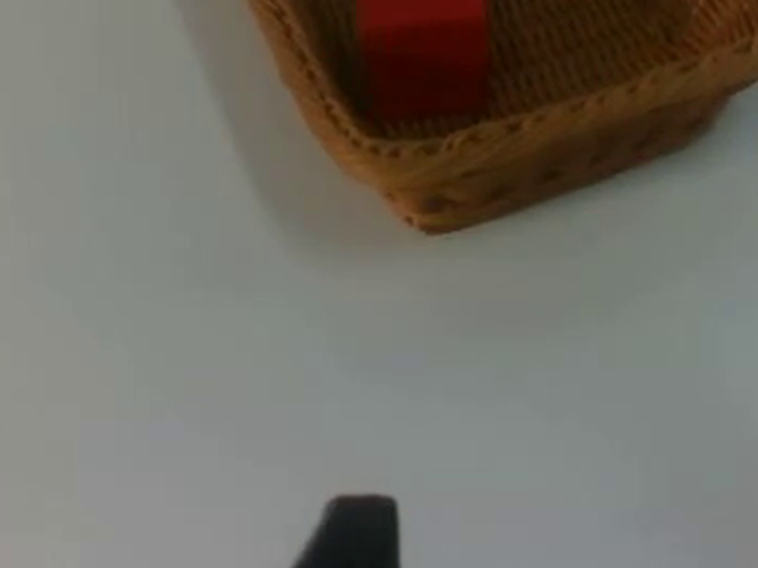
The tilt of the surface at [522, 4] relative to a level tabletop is 1 deg.
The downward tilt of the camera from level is 52 deg.
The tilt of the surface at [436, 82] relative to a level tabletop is 90 deg.
